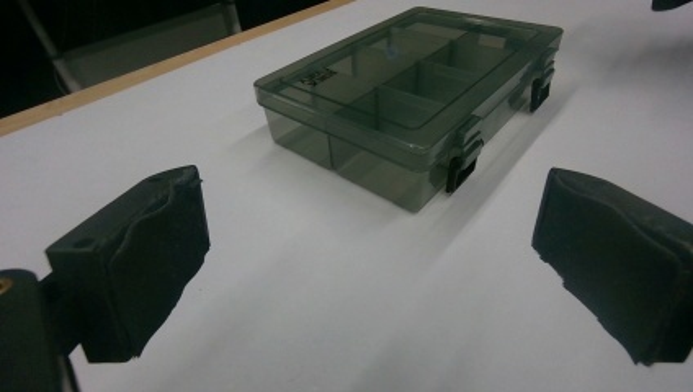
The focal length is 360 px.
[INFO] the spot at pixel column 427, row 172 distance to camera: 18.2 cm.
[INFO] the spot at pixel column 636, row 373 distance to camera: 13.3 cm.
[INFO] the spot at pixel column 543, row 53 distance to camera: 25.0 cm.
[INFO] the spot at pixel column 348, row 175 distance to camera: 22.3 cm.
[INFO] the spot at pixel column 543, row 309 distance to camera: 15.4 cm.
